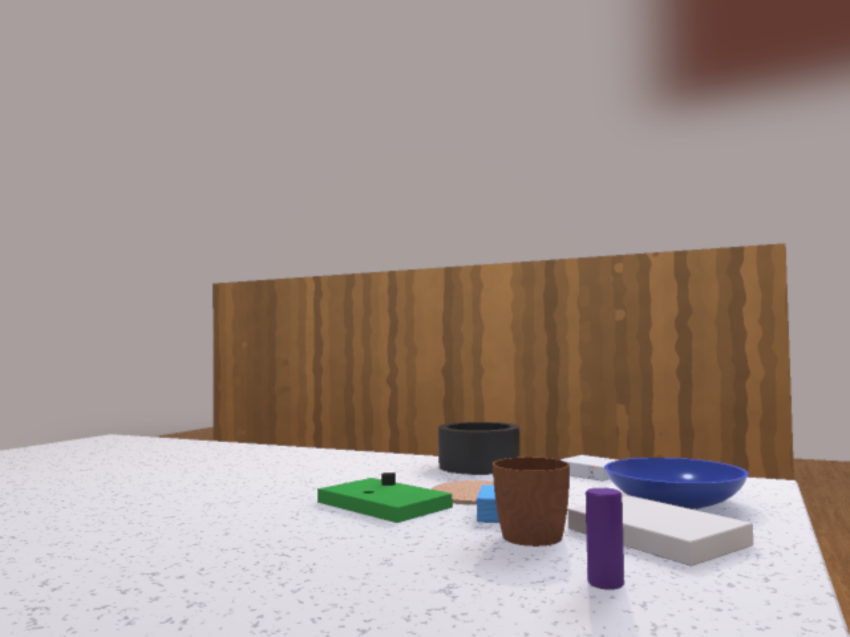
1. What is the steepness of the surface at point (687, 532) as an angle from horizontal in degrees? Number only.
1
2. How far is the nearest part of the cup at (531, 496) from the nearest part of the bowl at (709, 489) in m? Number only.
0.090
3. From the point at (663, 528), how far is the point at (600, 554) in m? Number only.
0.091
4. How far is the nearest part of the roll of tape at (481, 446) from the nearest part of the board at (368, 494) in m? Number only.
0.119
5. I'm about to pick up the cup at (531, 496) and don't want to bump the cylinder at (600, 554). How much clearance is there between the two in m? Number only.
0.062
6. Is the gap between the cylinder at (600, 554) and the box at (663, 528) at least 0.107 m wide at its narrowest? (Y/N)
N
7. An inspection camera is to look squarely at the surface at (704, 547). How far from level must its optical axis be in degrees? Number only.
0
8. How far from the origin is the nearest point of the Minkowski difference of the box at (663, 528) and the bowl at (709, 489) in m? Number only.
0.012
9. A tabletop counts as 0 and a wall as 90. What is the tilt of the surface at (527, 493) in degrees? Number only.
86
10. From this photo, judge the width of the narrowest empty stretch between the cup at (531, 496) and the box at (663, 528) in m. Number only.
0.012
